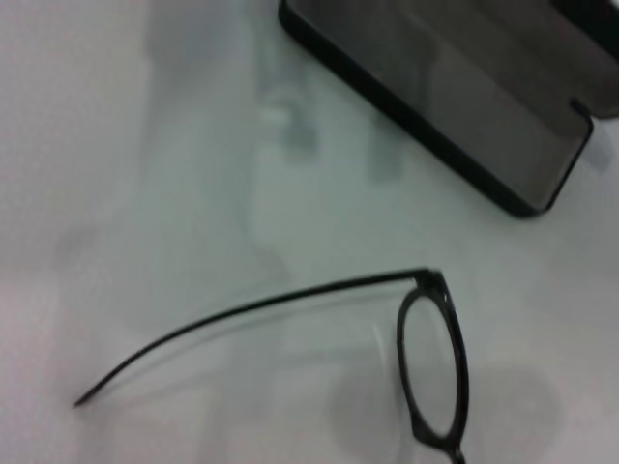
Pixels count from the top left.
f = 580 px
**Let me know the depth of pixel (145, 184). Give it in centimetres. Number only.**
24.4

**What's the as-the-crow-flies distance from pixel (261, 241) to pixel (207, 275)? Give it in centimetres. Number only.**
2.8

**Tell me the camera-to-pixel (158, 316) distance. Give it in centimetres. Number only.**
23.5

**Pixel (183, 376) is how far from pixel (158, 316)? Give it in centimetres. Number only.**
2.6

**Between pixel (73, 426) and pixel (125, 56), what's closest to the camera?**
pixel (73, 426)

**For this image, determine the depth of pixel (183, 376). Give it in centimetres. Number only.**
23.3

